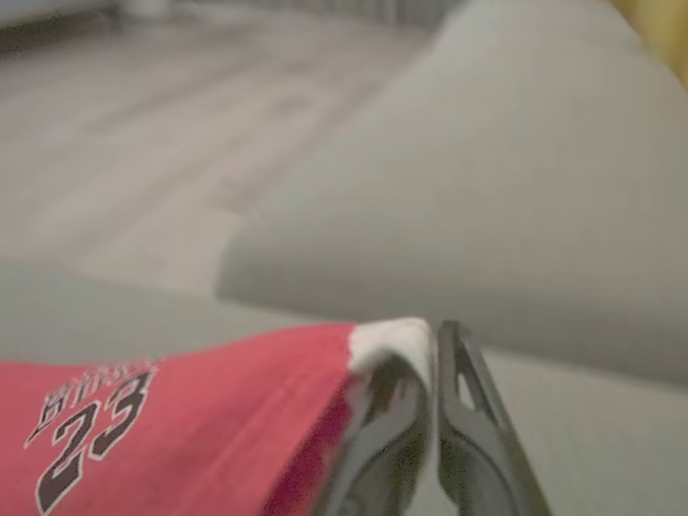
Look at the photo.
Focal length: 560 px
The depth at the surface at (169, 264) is 112 cm.
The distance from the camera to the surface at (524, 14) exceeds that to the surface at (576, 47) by 36 cm.
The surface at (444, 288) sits 46 cm from the camera.
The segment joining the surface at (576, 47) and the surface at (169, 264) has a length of 94 cm.
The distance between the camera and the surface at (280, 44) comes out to 277 cm.
